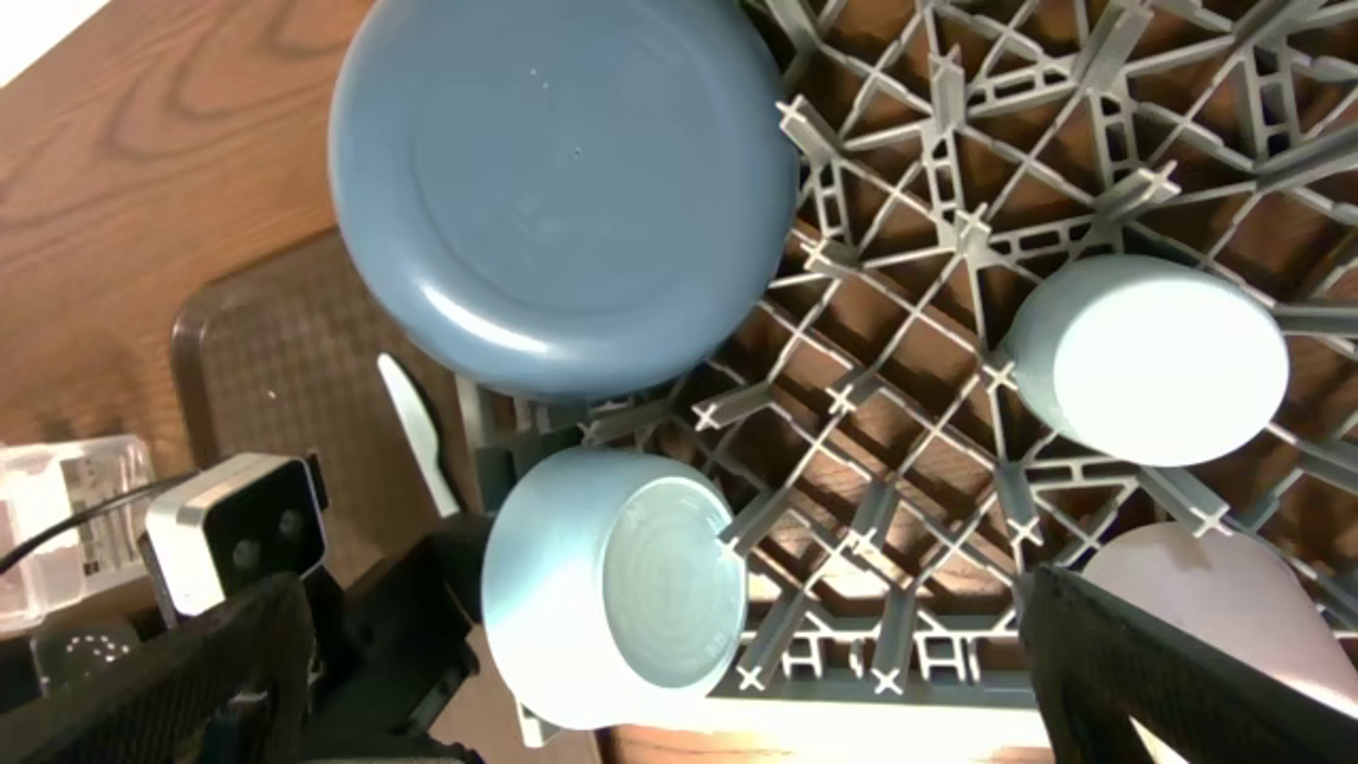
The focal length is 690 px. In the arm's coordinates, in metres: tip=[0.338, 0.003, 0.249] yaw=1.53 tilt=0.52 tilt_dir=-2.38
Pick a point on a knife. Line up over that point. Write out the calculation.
Knife: pixel (416, 423)
Going straight down, the gripper lands at: (878, 417)
Offset right in the picture: about -0.281 m
Offset up in the picture: about -0.019 m
Picture right, in the arm's axes = (cos(yaw), sin(yaw)) = (cos(1.53), sin(1.53)) = (0.041, 0.999)
Picture up, in the arm's axes = (-sin(yaw), cos(yaw)) = (-0.999, 0.041)
Move = offset right * picture right + offset up * picture up = -0.281 * (0.041, 0.999) + (-0.019) * (-0.999, 0.041) = (0.007, -0.281) m
New position = tip + move = (0.338, 0.003) + (0.007, -0.281) = (0.345, -0.278) m
Length of the move = sqrt(0.007^2 + (-0.281)^2) = 0.281 m
Lined up before the move (within 0.02 m)? 0.281 >= 0.02, so no
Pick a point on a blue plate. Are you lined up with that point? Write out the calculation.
Blue plate: pixel (563, 158)
Going straight down, the gripper lands at: (878, 417)
Offset right in the picture: about -0.099 m
Offset up in the picture: about 0.103 m
Picture right, in the arm's axes = (cos(yaw), sin(yaw)) = (cos(1.53), sin(1.53)) = (0.041, 0.999)
Picture up, in the arm's axes = (-sin(yaw), cos(yaw)) = (-0.999, 0.041)
Move = offset right * picture right + offset up * picture up = -0.099 * (0.041, 0.999) + 0.103 * (-0.999, 0.041) = (-0.107, -0.095) m
New position = tip + move = (0.338, 0.003) + (-0.107, -0.095) = (0.231, -0.092) m
Length of the move = sqrt((-0.107)^2 + (-0.095)^2) = 0.143 m
Lined up (within 0.02 m)? 0.143 >= 0.02, so no
